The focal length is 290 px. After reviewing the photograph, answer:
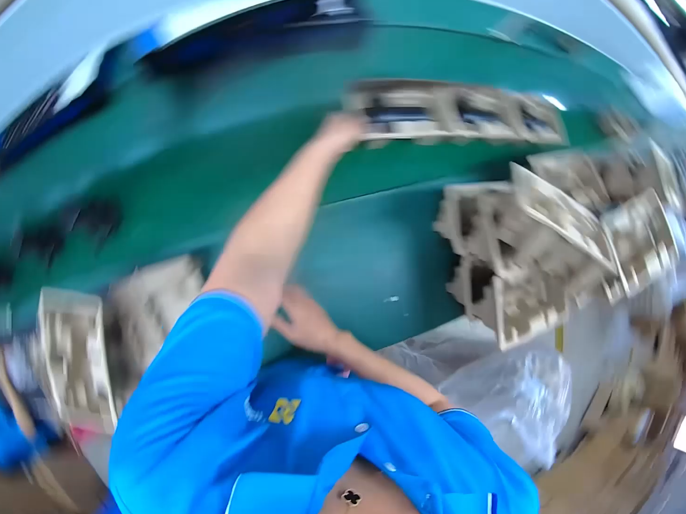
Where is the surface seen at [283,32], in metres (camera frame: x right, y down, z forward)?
(-0.159, -0.614, 0.597)

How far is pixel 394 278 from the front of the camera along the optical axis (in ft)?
2.124

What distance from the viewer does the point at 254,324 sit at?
0.755 ft

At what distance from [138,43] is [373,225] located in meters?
0.773

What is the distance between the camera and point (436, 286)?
2.132 ft

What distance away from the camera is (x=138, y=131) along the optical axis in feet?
1.695

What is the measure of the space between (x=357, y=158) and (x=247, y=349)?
1.918 ft

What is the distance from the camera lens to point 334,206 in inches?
26.00

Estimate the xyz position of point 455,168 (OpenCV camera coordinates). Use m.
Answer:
(0.323, -0.253, 0.754)

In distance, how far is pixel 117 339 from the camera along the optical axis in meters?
0.397

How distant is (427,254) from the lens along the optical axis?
2.152 ft

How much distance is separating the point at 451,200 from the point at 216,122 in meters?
0.598

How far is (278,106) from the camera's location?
718 millimetres

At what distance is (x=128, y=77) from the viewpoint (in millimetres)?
465

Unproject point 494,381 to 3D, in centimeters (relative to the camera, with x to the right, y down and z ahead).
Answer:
(42.1, 34.6, 66.3)

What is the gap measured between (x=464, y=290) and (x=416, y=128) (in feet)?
1.176

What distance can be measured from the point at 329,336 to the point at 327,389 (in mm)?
179
